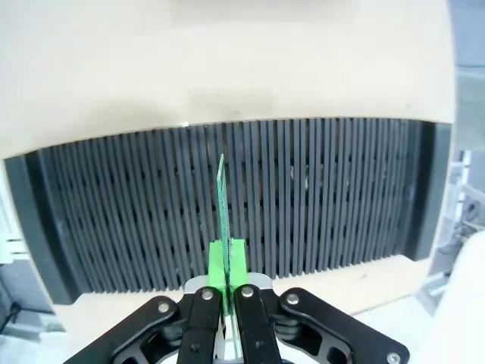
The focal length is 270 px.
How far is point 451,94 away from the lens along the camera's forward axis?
28.1cm

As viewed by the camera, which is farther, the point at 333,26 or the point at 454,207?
the point at 454,207

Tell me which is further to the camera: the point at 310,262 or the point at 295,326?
the point at 310,262

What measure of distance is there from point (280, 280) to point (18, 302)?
6.219 ft

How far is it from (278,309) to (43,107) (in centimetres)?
29.2

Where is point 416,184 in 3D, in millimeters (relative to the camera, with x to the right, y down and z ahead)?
(208, -5, 282)

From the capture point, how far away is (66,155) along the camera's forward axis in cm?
22.8

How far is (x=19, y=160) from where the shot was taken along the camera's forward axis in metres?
0.198

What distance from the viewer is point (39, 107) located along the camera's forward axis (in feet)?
0.744

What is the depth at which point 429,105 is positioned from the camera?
28.2 cm

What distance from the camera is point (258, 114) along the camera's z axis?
0.263 m

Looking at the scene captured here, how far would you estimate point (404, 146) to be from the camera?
27.0cm

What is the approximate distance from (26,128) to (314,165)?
0.312 meters

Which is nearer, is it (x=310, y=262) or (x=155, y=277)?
(x=155, y=277)

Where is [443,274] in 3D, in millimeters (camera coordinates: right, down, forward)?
(1414, 602, 1503)

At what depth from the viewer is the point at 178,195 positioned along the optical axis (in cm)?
25.7

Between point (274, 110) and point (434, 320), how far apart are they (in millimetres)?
581

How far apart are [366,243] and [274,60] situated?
0.758 feet

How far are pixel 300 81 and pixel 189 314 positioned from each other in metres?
0.238

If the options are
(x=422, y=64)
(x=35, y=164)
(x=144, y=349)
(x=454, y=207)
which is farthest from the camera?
(x=454, y=207)

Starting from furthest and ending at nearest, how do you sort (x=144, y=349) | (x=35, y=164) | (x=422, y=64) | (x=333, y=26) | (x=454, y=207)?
(x=454, y=207) → (x=422, y=64) → (x=333, y=26) → (x=35, y=164) → (x=144, y=349)

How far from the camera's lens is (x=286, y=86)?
0.842 feet

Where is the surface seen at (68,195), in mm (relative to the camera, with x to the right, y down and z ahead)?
(-177, 7, 240)
